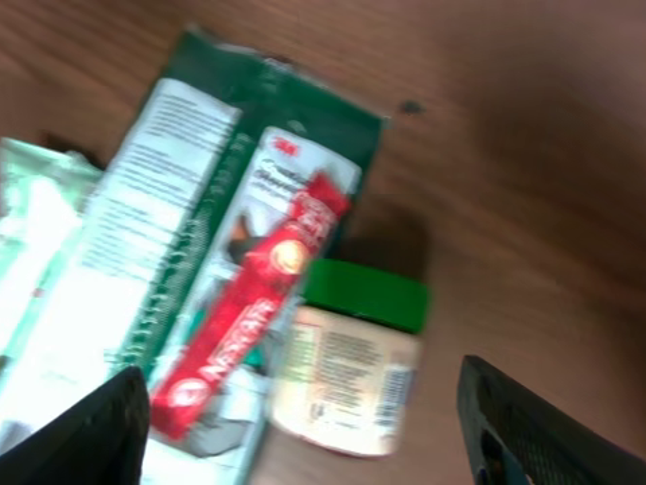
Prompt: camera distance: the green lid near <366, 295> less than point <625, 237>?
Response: yes

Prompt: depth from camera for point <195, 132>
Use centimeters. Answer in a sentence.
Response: Point <195, 132> appears at a camera distance of 23.6 cm.

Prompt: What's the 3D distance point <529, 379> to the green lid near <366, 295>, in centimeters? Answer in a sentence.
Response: The distance separating point <529, 379> and the green lid near <366, 295> is roughly 12.8 cm.

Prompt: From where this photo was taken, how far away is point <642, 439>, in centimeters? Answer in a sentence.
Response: The distance from the camera to point <642, 439> is 25.9 cm.

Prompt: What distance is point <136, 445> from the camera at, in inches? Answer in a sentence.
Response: The camera sees point <136, 445> at a depth of 3.5 in.

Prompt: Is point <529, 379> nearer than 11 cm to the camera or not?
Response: no

